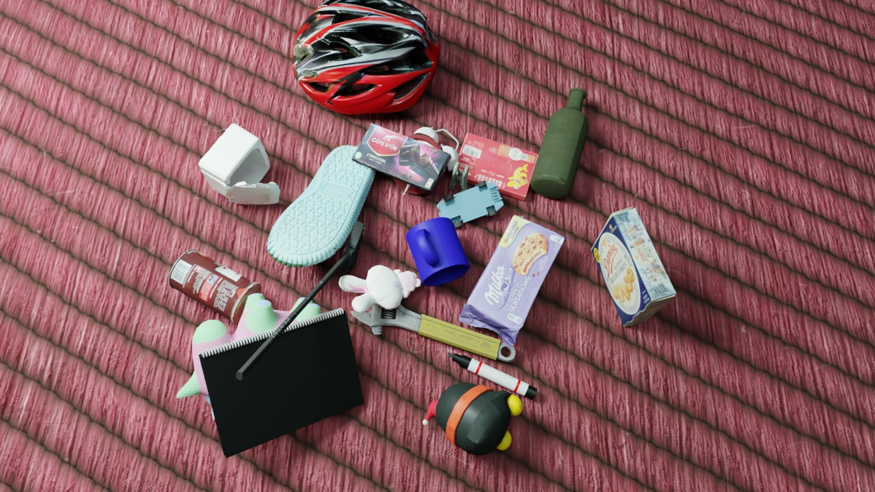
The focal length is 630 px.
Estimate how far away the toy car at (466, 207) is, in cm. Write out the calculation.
Edge pixels: (439, 216), (499, 192)
Physical span ≈ 11.0 cm
Span in pixels = √((499 - 439)² + (216 - 192)²) = 65 px
Depth = focal length × physical span / span in pixels = 630 × 11.0 / 65 = 106.6 cm
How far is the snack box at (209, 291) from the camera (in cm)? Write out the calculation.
Edge pixels: (173, 263), (244, 305)
Physical span ≈ 12.7 cm
Span in pixels = √((244 - 173)² + (305 - 263)²) = 82 px
Depth = focal length × physical span / span in pixels = 630 × 12.7 / 82 = 97.6 cm
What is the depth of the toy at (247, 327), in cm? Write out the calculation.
Edge pixels: (176, 397), (319, 306)
Physical span ≈ 24.7 cm
Span in pixels = √((319 - 176)² + (397 - 306)²) = 169 px
Depth = focal length × physical span / span in pixels = 630 × 24.7 / 169 = 92.1 cm
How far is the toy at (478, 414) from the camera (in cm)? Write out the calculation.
Edge pixels: (427, 409), (512, 437)
Physical span ≈ 12.9 cm
Span in pixels = √((512 - 427)² + (437 - 409)²) = 89 px
Depth = focal length × physical span / span in pixels = 630 × 12.9 / 89 = 91.3 cm
